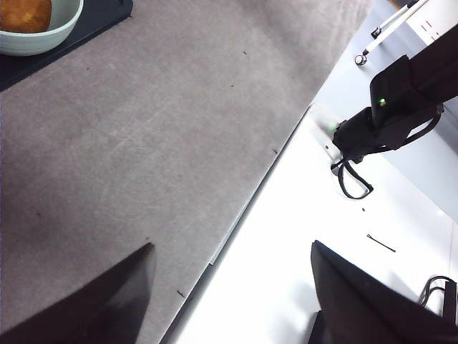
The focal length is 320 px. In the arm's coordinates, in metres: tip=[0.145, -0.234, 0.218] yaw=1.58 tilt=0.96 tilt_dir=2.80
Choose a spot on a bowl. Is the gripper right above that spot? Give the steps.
Bowl: pixel (15, 44)
Where the gripper would land: (134, 312)
Offset right in the picture ≈ -0.142 m
Offset up in the picture ≈ 0.202 m
Picture right, in the arm's axes = (cos(yaw), sin(yaw)) = (cos(1.58), sin(1.58)) = (-0.009, 1.000)
Picture up, in the arm's axes = (-sin(yaw), cos(yaw)) = (-1.000, -0.009)
Move = offset right × picture right + offset up × picture up = -0.142 × (-0.009, 1.000) + 0.202 × (-1.000, -0.009) = (-0.201, -0.144) m
New position = tip + move = (0.145, -0.234) + (-0.201, -0.144) = (-0.056, -0.378) m
Distance to move = √((-0.201)² + (-0.144)²) = 0.247 m
Lined up (within 0.02 m)? 0.247 ≥ 0.02, so no
